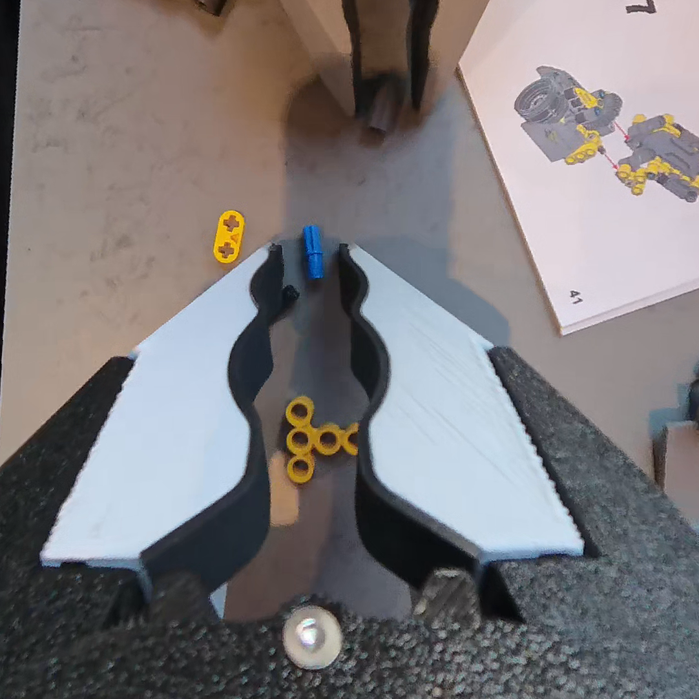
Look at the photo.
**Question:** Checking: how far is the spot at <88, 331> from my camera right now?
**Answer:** Roughly 156 mm.

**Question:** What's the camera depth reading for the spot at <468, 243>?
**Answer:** Roughly 151 mm.

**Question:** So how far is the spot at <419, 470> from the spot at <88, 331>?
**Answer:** Roughly 123 mm.

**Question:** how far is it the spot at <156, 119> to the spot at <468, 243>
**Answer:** Roughly 101 mm.

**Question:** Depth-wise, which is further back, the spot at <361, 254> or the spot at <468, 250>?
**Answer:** The spot at <468, 250>.

